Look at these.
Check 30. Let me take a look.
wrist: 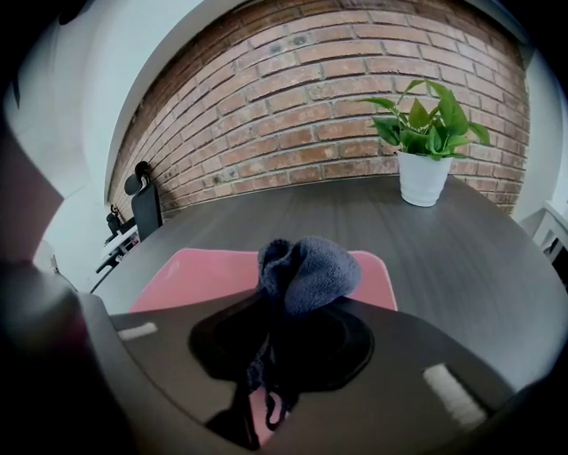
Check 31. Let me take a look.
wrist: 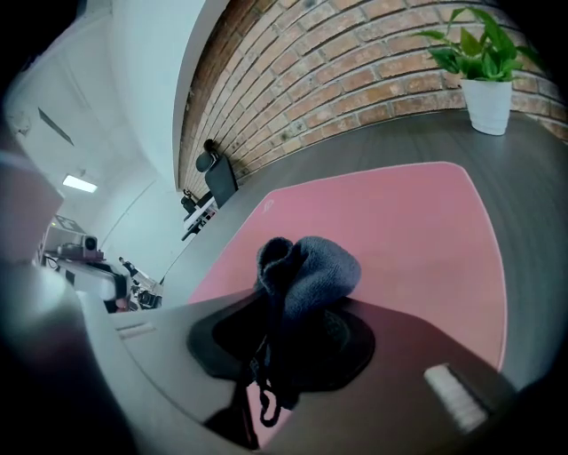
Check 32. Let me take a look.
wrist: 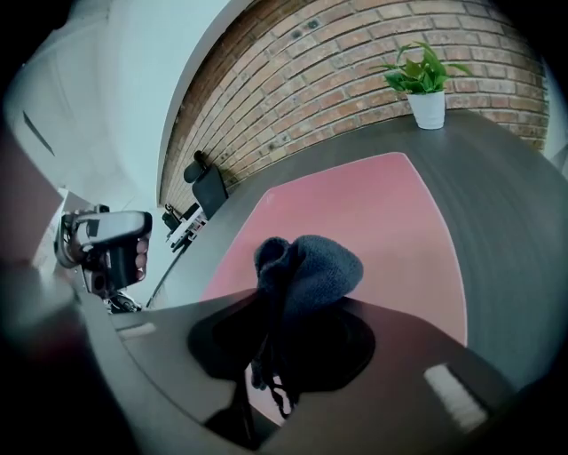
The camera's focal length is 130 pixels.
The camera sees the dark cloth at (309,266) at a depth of 8.1cm.
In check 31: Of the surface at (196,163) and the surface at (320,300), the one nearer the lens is the surface at (320,300).
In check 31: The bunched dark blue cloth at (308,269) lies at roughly 8.2cm from the camera.
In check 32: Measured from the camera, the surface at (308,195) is 29.5cm away.
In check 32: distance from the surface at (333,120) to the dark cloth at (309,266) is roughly 61.1cm
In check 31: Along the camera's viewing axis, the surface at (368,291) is 9.3cm out.
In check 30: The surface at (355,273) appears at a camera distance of 7.6cm.
